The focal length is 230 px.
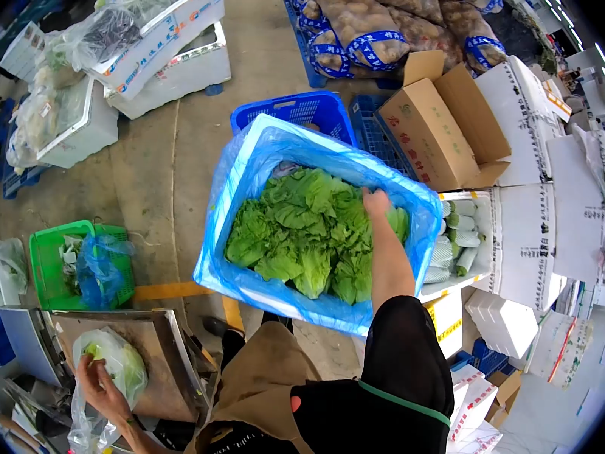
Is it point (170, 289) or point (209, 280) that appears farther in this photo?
point (170, 289)

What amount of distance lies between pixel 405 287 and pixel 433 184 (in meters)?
0.867

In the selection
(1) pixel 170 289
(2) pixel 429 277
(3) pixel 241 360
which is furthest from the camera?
(1) pixel 170 289

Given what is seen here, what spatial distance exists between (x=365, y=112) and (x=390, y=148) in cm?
24.0

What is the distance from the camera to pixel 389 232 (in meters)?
0.494

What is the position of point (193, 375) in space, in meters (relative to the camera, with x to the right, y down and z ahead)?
(-0.404, 0.559, 0.674)

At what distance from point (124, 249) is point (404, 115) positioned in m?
1.440

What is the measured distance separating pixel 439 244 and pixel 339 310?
643mm

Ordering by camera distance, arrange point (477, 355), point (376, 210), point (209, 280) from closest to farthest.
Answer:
1. point (209, 280)
2. point (376, 210)
3. point (477, 355)

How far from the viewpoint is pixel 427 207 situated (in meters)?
0.635

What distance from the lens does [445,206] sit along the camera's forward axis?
3.085 ft

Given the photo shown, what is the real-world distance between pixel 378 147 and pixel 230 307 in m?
1.192

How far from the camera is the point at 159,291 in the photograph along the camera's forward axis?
1.099 meters

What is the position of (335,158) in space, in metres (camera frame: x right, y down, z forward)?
(0.089, -0.182, 0.602)

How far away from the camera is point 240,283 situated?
54.2cm

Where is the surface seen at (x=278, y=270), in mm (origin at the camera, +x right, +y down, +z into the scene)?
(-69, 124, 664)

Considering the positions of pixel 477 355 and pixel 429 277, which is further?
pixel 477 355

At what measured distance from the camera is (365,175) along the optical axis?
0.621m

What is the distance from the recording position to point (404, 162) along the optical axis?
114.2cm

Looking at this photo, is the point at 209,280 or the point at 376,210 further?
the point at 376,210

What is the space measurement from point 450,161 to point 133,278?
1745mm

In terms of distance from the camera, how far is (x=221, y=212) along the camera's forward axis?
512 mm

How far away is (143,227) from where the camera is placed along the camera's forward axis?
3.560 feet
